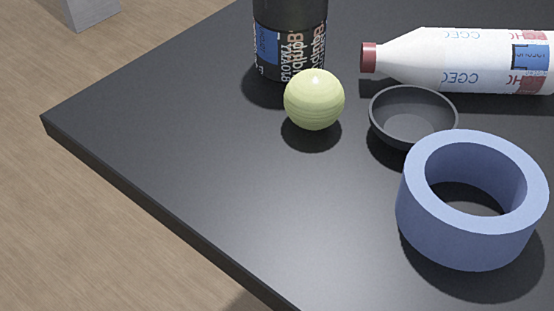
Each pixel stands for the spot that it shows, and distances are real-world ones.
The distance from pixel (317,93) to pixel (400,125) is 9cm.
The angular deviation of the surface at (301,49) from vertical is 0 degrees.
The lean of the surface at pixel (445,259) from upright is 0 degrees.
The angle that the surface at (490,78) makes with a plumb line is 5 degrees.
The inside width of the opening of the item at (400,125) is 8cm.
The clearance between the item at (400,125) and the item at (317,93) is 2cm.
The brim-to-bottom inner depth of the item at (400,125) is 2cm.
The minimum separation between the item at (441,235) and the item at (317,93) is 8cm.
